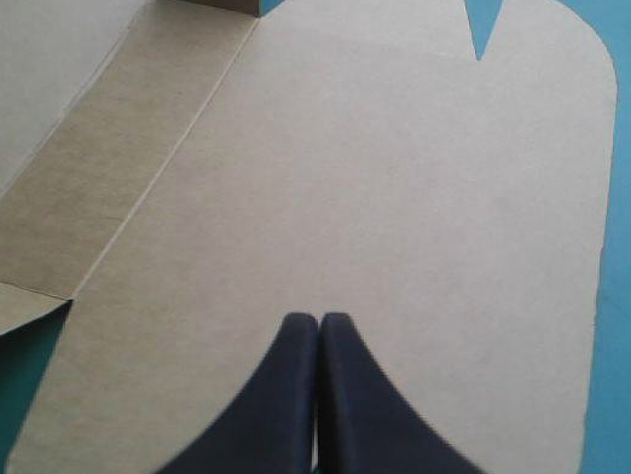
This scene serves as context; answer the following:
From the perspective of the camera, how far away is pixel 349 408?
0.281 feet

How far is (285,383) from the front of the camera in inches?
3.60

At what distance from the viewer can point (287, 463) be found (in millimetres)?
71

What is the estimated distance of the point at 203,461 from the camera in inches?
2.83

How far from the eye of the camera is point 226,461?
72mm

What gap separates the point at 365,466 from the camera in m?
0.07

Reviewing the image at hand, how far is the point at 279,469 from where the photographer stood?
70mm

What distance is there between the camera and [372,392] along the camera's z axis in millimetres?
90
